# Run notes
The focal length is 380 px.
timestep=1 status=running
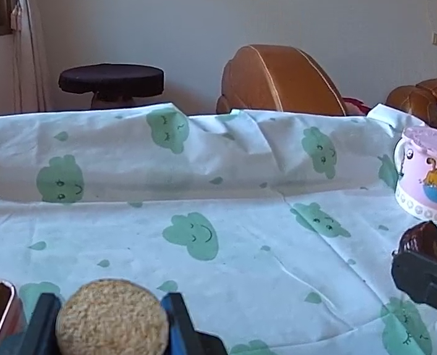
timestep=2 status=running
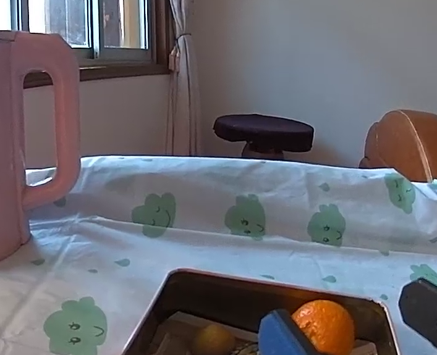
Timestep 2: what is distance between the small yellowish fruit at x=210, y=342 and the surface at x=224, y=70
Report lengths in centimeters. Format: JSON {"result_cm": 250}
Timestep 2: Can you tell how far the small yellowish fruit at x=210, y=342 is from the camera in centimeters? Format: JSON {"result_cm": 22}
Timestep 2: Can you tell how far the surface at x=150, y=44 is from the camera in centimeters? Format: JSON {"result_cm": 223}
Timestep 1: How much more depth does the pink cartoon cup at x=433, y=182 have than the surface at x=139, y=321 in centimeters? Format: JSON {"result_cm": 28}
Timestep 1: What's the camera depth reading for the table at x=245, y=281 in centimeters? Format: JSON {"result_cm": 26}
